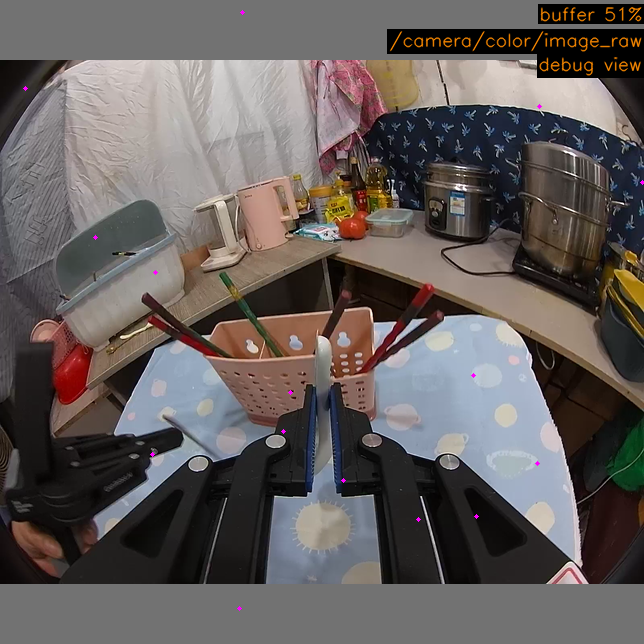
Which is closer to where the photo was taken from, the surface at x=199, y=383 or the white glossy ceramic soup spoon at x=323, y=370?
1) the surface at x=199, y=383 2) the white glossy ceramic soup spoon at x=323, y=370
2

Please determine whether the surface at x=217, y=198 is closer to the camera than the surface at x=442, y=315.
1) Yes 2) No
2

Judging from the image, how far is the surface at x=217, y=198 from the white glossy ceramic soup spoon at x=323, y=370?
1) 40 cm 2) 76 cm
2

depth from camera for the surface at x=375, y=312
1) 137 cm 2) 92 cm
2

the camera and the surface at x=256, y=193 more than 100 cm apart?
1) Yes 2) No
2

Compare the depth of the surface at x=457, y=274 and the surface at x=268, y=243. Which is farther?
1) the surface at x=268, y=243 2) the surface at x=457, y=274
1

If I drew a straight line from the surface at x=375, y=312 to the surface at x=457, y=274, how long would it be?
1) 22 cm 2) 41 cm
2

